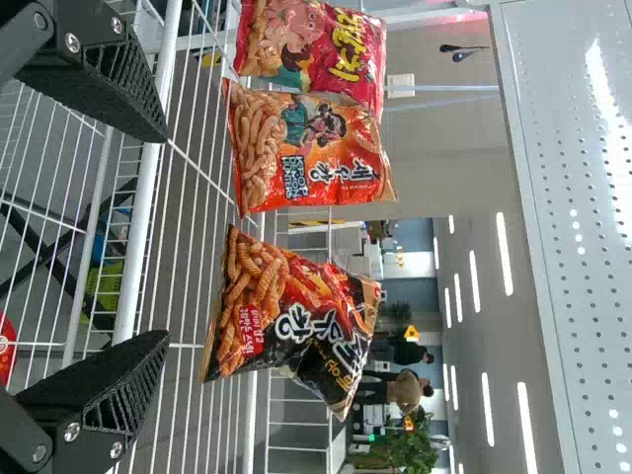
Query: Let me know the depth of the spot at pixel (x=276, y=302). In centimetres, please. No need to be exact.
Result: around 39 cm
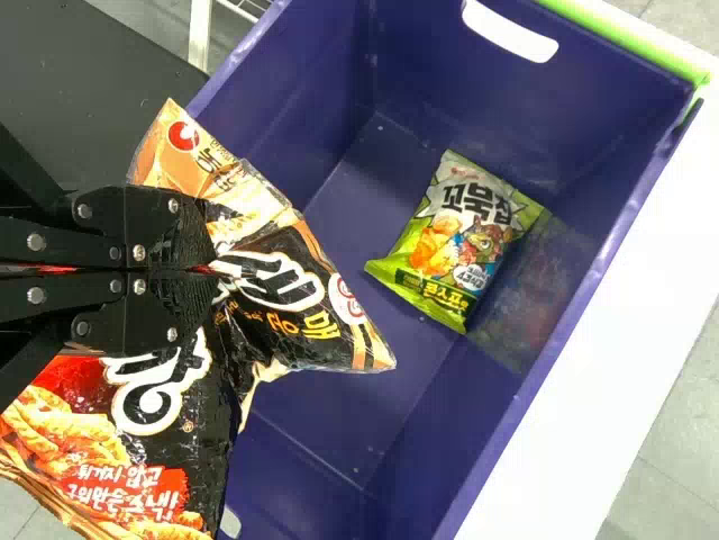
Query: Let me know the depth of the spot at pixel (x=463, y=136). In centimetres, please. No need to be exact.
Result: around 36 cm
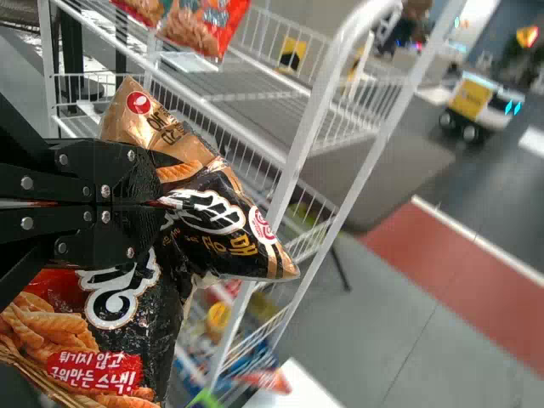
Query: Let me know the depth of the spot at pixel (x=486, y=101). In centimetres, please. No need to be exact.
Result: around 374 cm
